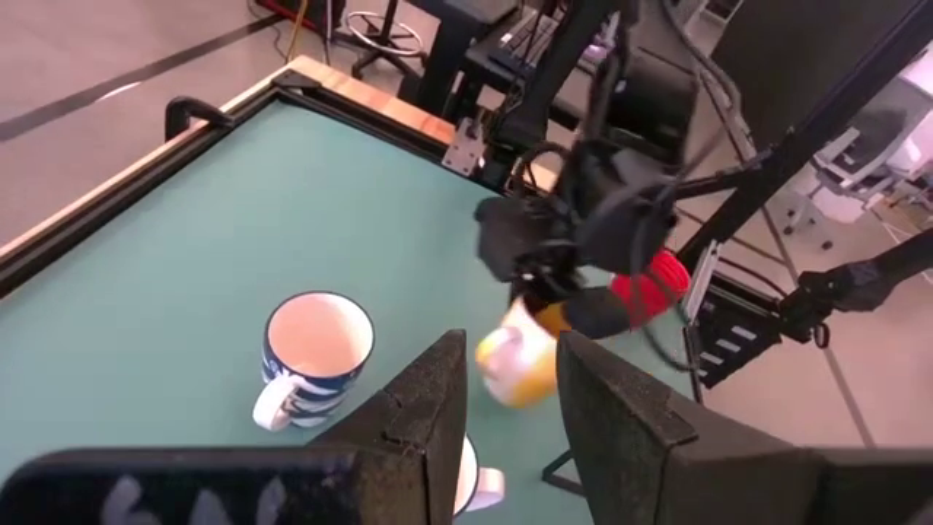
Q1. What direction should the gripper shift laterally to get farther from the white handle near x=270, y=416?
A1. right

Q2. Would moving the blue-rimmed mug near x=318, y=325 left or right bring it to the horizontal centre of the image?
A2. right

Q3. relative to the blue-rimmed mug, is the white handle down or up in the photo
A3. down

Q4. Does moving the gripper forward 20 inches result in the fingertips passing the blue-rimmed mug?
A4. yes

Q5. gripper goes 10 inches forward, fingertips short of the white handle?
A5. no

